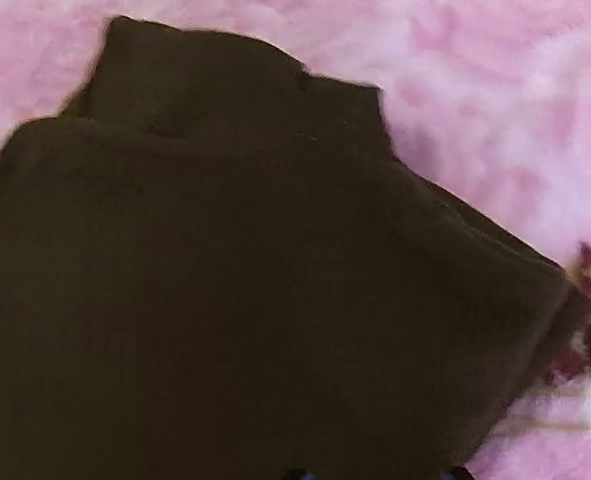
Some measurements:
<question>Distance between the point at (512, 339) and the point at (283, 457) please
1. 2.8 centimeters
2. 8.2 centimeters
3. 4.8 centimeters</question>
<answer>2</answer>
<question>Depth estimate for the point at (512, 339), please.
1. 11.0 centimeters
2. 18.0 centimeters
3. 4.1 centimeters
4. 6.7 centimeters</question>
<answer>2</answer>
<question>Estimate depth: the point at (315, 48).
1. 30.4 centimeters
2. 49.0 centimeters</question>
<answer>1</answer>
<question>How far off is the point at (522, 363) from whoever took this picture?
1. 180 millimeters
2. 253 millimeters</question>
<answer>1</answer>
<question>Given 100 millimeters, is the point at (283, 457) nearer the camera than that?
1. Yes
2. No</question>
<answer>2</answer>
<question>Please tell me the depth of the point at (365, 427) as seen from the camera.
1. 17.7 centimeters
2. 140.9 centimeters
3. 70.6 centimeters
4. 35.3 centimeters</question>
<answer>1</answer>
